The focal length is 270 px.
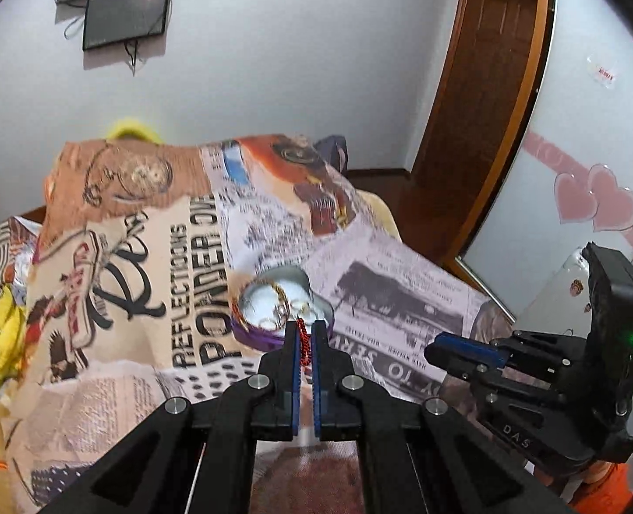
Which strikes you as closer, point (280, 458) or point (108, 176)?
point (280, 458)

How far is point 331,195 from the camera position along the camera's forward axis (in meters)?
0.542

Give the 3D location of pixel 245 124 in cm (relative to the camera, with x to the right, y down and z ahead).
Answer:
(-38.7, -73.1, 131.8)

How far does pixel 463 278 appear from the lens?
1264 millimetres

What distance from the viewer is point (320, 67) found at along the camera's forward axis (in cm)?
127.9

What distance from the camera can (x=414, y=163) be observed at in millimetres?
2111

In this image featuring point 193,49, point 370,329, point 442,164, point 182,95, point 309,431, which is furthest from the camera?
point 442,164

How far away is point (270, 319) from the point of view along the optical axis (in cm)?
26.2

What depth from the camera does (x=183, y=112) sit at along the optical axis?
109.3 centimetres

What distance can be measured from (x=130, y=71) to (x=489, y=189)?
1743mm

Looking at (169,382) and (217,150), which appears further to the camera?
(217,150)

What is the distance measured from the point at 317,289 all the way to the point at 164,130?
1.287 m

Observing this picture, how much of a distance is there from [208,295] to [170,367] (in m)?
0.091

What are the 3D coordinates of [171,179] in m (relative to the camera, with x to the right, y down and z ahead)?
(-0.319, -0.173, 0.514)

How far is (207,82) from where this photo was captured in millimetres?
1051

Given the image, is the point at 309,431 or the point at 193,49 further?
the point at 193,49

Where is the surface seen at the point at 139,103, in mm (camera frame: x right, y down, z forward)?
(-843, -749, 926)

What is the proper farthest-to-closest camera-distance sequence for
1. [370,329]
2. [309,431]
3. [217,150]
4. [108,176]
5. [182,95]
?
[182,95] > [217,150] > [108,176] > [370,329] > [309,431]

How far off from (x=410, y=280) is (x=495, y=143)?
1.697m

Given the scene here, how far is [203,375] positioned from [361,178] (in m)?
2.023

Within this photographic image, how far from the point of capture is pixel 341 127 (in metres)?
1.641

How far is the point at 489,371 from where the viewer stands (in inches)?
5.33

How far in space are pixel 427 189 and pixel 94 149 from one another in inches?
86.04
